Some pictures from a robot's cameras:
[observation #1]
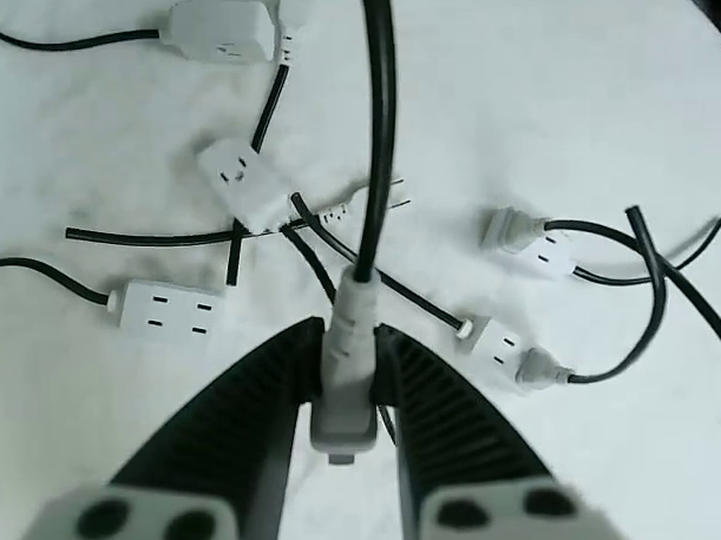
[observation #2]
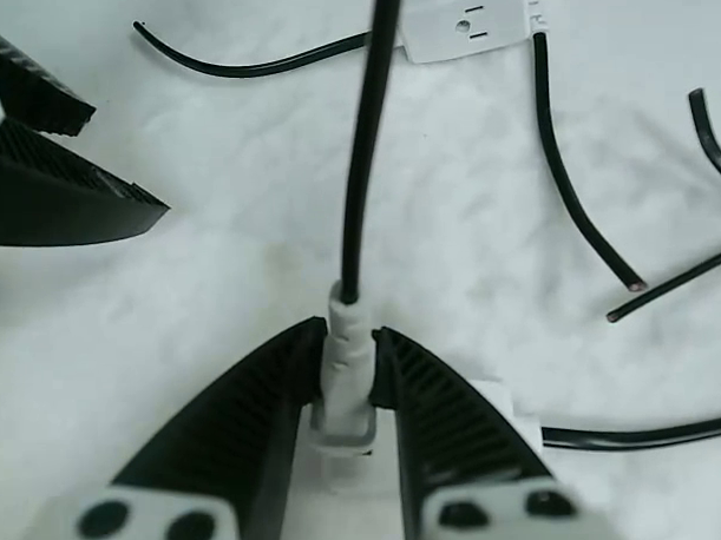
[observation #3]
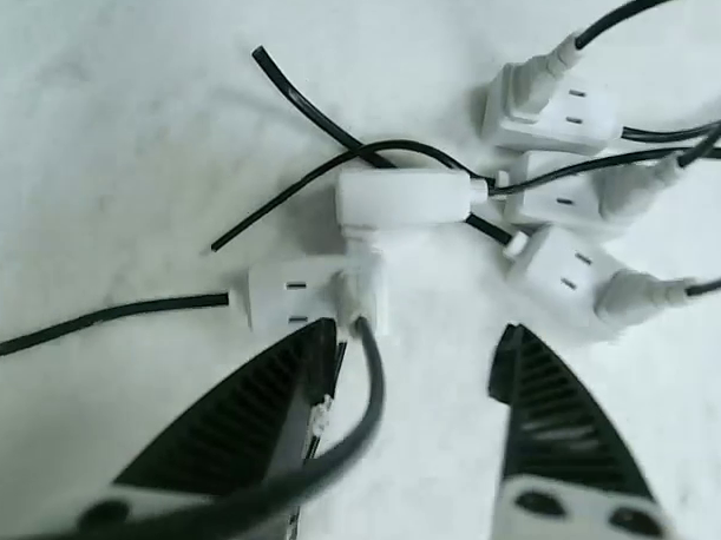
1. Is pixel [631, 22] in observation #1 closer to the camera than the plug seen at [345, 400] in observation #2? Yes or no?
no
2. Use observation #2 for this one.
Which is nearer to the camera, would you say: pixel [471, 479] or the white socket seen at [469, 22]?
pixel [471, 479]
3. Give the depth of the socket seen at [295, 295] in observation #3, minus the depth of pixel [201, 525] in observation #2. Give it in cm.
12.0
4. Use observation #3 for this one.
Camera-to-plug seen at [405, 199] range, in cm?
19.2
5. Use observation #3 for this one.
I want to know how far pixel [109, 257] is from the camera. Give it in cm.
21.1
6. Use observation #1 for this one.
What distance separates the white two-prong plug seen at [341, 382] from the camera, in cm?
12.0
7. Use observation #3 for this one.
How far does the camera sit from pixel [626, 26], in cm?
23.7
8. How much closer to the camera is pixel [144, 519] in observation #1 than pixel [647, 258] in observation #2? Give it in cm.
10.2
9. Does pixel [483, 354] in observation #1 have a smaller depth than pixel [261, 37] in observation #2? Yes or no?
no
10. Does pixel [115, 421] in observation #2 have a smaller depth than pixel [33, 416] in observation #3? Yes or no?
yes
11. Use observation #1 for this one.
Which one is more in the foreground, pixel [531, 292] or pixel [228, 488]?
pixel [228, 488]
